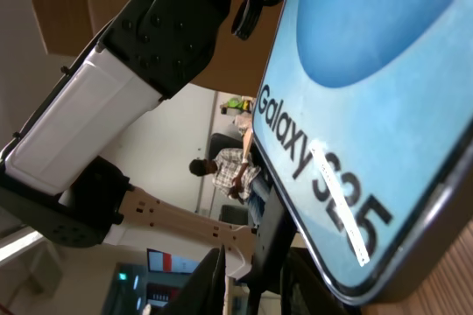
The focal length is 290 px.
Q1. which direction should the robot hand go, and how much, to face the strip light at (342, 208) straight on
Give it in inches. Tell me briefly.
A1. Approximately 0.6 inches to the right and 1.8 inches up.

Q2. Estimate how far from the lens the strip light at (342, 208) is. Give it in inches. Tell me briefly.
A2. Somewhere near 1.7 inches.

